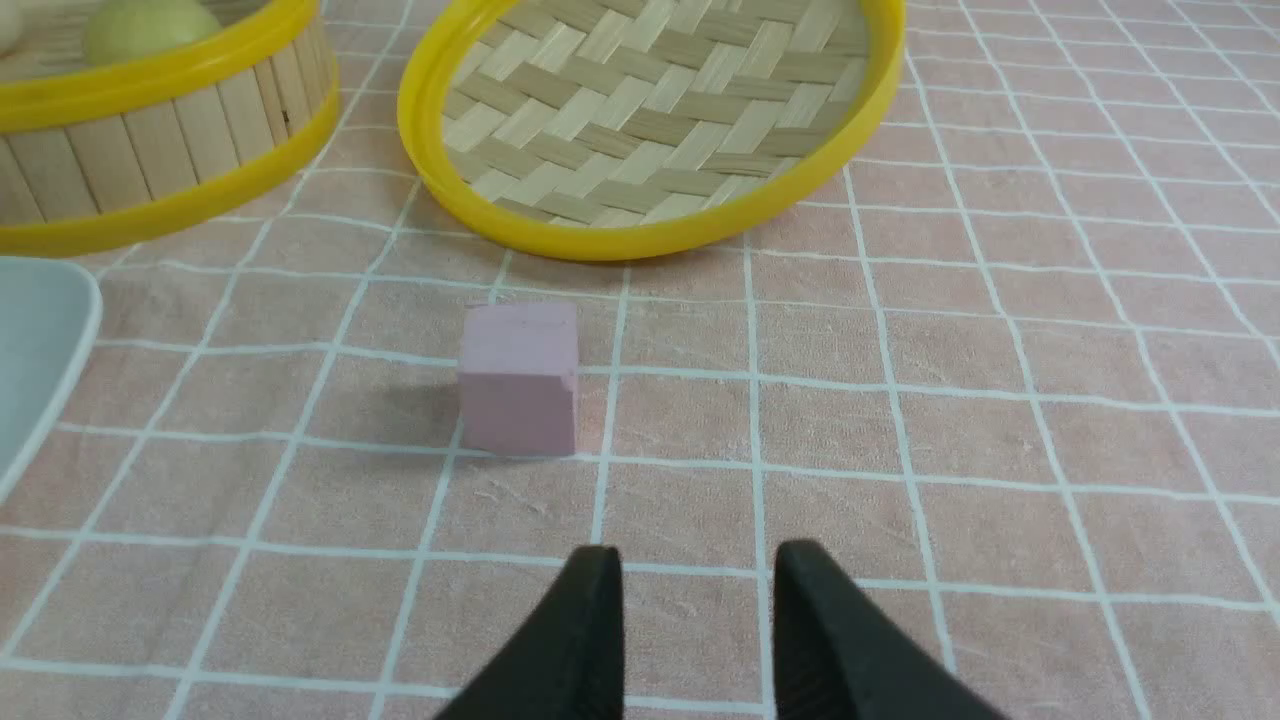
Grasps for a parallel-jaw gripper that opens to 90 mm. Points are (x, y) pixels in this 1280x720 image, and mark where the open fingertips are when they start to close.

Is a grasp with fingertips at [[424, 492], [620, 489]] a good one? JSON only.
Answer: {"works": false, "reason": "misses"}

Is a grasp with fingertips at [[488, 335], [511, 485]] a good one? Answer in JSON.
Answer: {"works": true}

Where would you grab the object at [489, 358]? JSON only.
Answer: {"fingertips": [[433, 406], [612, 398]]}

